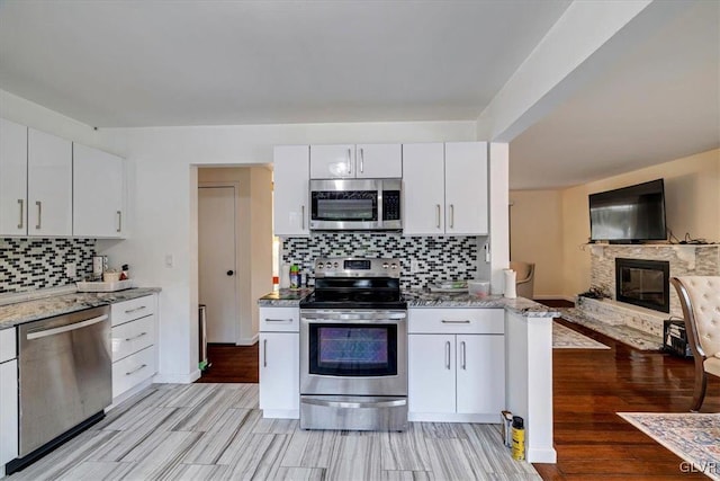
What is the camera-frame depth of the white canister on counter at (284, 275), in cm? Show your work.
Opposite edges: (285, 262), (284, 288)
Physical size across the view ≈ 23.3 cm
Apparent size = √((285 - 284)² + (288 - 262)²) = 26 px
Focal length ≈ 340 px
Depth = focal length · physical size / apparent size = 340 · 23.3 / 26 = 304.7 cm
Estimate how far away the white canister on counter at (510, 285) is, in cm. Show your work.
Opposite edges: (510, 268), (510, 298)
Physical size across the view ≈ 23.1 cm
Apparent size = 298 - 268 = 30 px
Depth = focal length · physical size / apparent size = 340 · 23.1 / 30 = 261.8 cm
